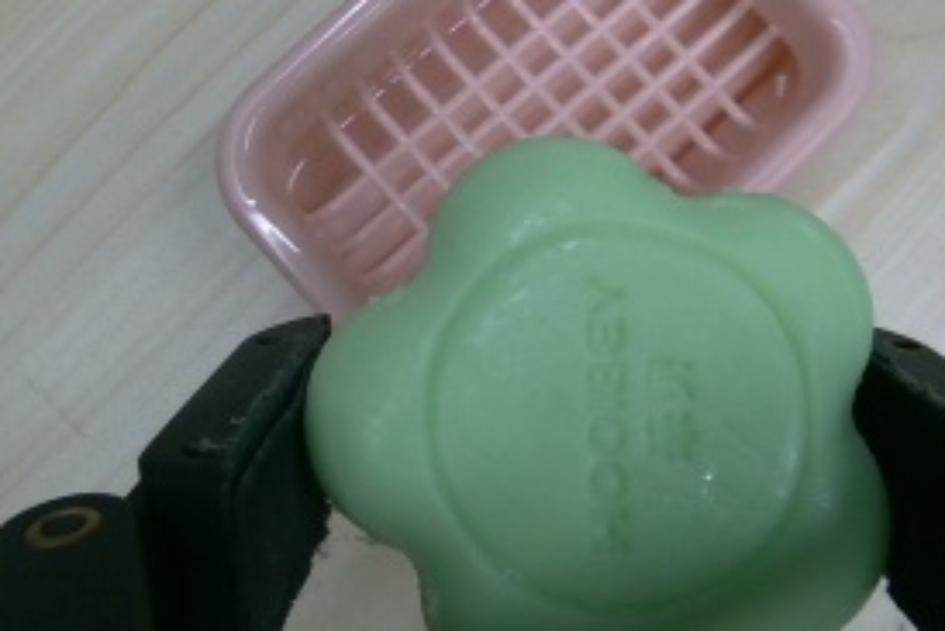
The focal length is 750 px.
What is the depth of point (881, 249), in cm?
18.1
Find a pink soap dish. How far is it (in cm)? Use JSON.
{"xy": [646, 29], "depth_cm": 17.6}
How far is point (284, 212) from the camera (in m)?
0.146
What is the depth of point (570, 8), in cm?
17.6
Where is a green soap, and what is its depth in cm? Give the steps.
Pixel: (584, 436)
Endpoints: (341, 510), (871, 321)
Apparent size = sqrt((871 - 341)^2 + (510 - 321)^2) = 563 px
Real size ≈ 6.0 cm
Depth = focal length * real size / apparent size = 750 * 6.0 / 563 = 8.0 cm
